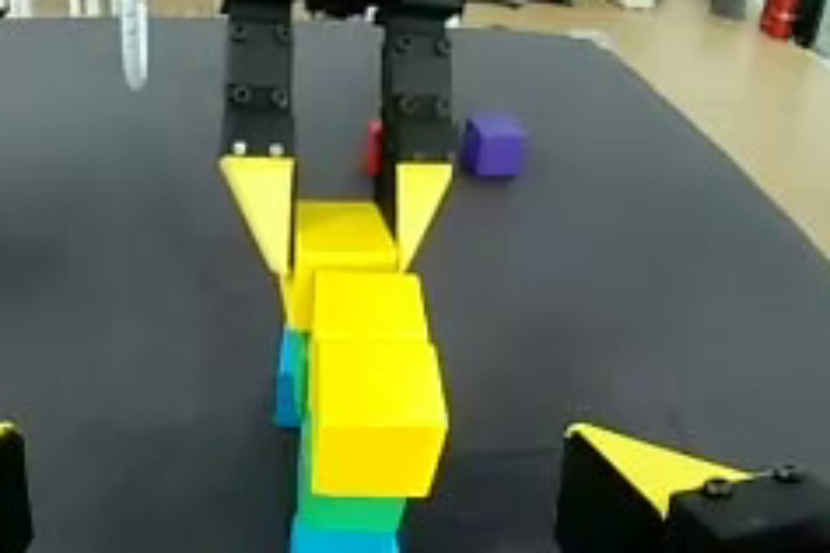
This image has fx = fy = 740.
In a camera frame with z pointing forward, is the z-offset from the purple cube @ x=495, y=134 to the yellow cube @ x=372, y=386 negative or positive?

negative

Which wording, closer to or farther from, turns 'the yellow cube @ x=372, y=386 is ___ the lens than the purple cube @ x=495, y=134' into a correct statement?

closer to

